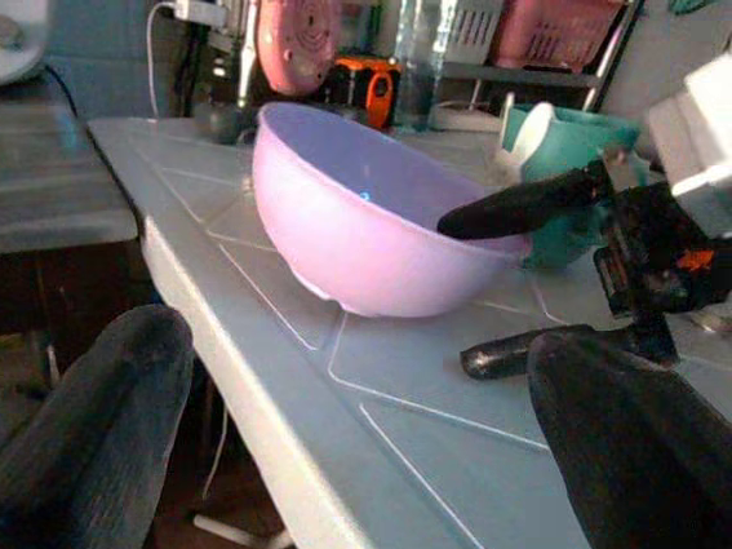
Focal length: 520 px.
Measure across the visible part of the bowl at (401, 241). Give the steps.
Actual size ≈ 11.5 cm
Edge pixels: (253, 163), (486, 285)
Apparent size = √((486 − 253)² + (285 − 163)²) = 263 px
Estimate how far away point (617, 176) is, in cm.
22.1
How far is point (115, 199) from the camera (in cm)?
37.2
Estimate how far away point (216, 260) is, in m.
0.313
